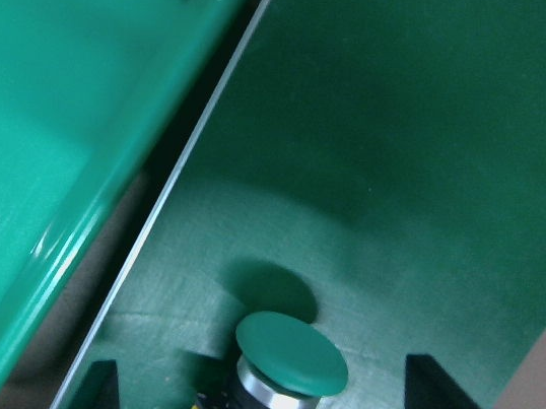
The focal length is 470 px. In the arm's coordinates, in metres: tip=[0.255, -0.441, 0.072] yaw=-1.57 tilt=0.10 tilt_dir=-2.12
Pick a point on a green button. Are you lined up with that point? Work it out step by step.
Green button: pixel (287, 350)
Spot straight below the gripper: (258, 367)
Gap right in the image ≈ 0.009 m
Gap up in the image ≈ 0.008 m
Image right, in the arm's axes = (cos(yaw), sin(yaw)) = (cos(-1.57), sin(-1.57)) = (0.001, -1.000)
Image up, in the arm's axes = (-sin(yaw), cos(yaw)) = (1.000, 0.001)
Move = gap right × image right + gap up × image up = 0.009 × (0.001, -1.000) + 0.008 × (1.000, 0.001) = (0.008, -0.009) m
Goal = tip + move = (0.255, -0.441) + (0.008, -0.009) = (0.263, -0.450) m
Length of the move = √(0.008² + (-0.009)²) = 0.012 m
Lined up (within 0.02 m)? 0.012 < 0.02, so yes
